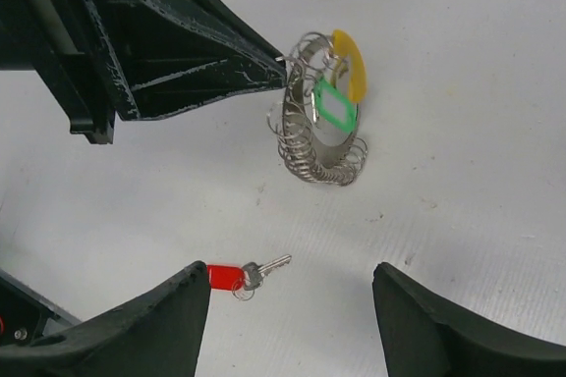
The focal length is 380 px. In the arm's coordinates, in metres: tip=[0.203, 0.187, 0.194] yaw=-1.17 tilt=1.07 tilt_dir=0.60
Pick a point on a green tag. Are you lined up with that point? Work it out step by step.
Green tag: pixel (336, 109)
Going straight down, the gripper lands at: (368, 278)
Offset right in the image ≈ 0.000 m
Offset up in the image ≈ 0.104 m
Image right, in the arm's axes = (cos(yaw), sin(yaw)) = (cos(-1.17), sin(-1.17)) = (0.390, -0.921)
Image up, in the arm's axes = (-sin(yaw), cos(yaw)) = (0.921, 0.390)
Move = offset right * image right + offset up * image up = 0.000 * (0.390, -0.921) + 0.104 * (0.921, 0.390) = (0.096, 0.041) m
Target = tip + move = (0.203, 0.187) + (0.096, 0.041) = (0.299, 0.228) m
Length of the move = sqrt(0.096^2 + 0.041^2) = 0.104 m
Lined up (within 0.02 m)? 0.104 >= 0.02, so no
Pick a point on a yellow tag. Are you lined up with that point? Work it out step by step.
Yellow tag: pixel (345, 46)
Going straight down, the gripper lands at: (368, 278)
Offset right in the image ≈ 0.007 m (measured in the arm's xy plane; from this camera angle, the point appears left of the landing spot)
Offset up in the image ≈ 0.147 m
Image right, in the arm's axes = (cos(yaw), sin(yaw)) = (cos(-1.17), sin(-1.17)) = (0.390, -0.921)
Image up, in the arm's axes = (-sin(yaw), cos(yaw)) = (0.921, 0.390)
Move = offset right * image right + offset up * image up = 0.007 * (0.390, -0.921) + 0.147 * (0.921, 0.390) = (0.138, 0.051) m
Target = tip + move = (0.203, 0.187) + (0.138, 0.051) = (0.341, 0.238) m
Length of the move = sqrt(0.138^2 + 0.051^2) = 0.147 m
Lined up (within 0.02 m)? 0.147 >= 0.02, so no
